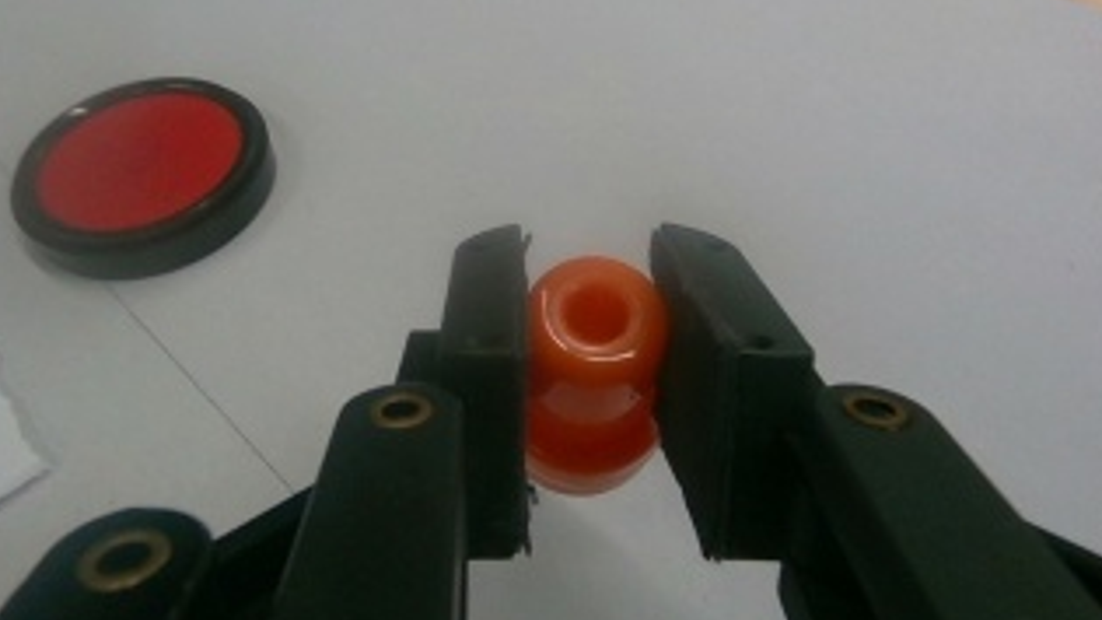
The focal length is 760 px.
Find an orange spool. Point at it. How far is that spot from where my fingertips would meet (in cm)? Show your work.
Where the fingertips would meet: pixel (583, 292), depth: about 11.2 cm
Orange spool: pixel (599, 320), depth: about 9.7 cm
Forward = object depth - fingertip depth = 9.7 - 11.2 = -1.5 cm
Right of the fingertips: about 0.1 cm
Down from the fingertips: about 0.3 cm
Distance = sqrt(forward^2 + right^2 + down^2) = sqrt((-1.5)^2 + 0.1^2 + 0.3^2) = 1.5 cm
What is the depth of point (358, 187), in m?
0.219
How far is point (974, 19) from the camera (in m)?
0.267
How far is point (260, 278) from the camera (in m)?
0.199
